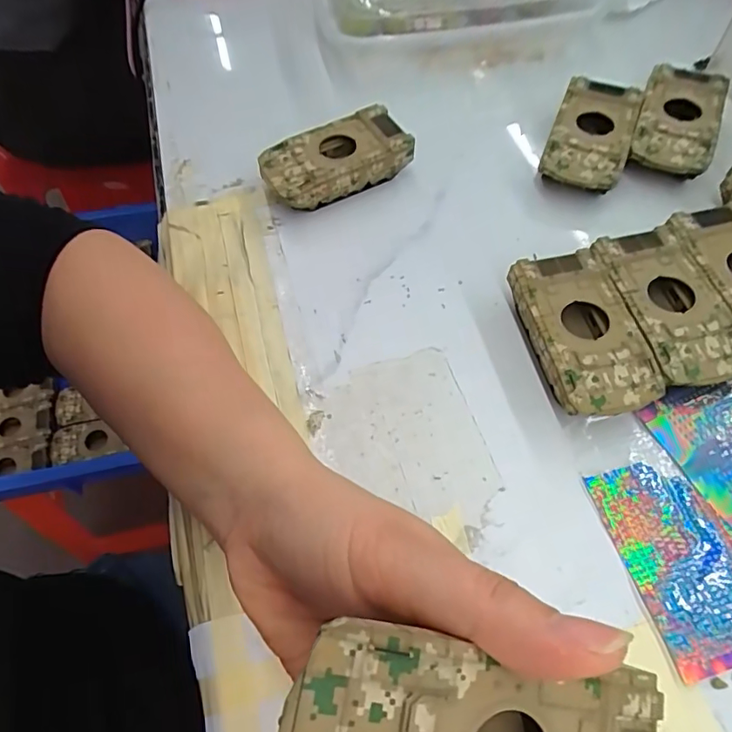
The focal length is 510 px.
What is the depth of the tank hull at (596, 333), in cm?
27.7
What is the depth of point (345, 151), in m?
0.33
